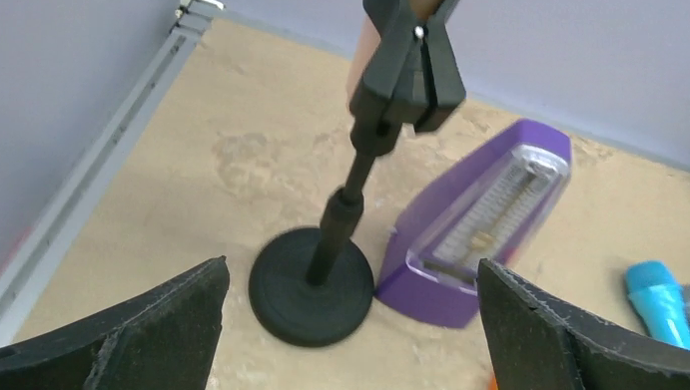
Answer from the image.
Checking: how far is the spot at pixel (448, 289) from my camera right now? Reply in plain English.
The camera is 35.0 centimetres from the spot at pixel (448, 289).
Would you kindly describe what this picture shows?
A black stand with a round base is on a light wood-look surface beside a purple, wedge-shaped object with a clear front, with a bright blue object at the right and dark gripper fingers in the foreground.
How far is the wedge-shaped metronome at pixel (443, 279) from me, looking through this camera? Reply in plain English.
Its depth is about 34.6 centimetres.
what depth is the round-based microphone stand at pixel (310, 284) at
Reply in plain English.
Somewhere near 36.9 centimetres.
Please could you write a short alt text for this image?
Gripper's view of a black round-based stand and a purple wedge-shaped object on a tabletop.
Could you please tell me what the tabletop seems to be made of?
Light-coloured wood, or a wood-look surface
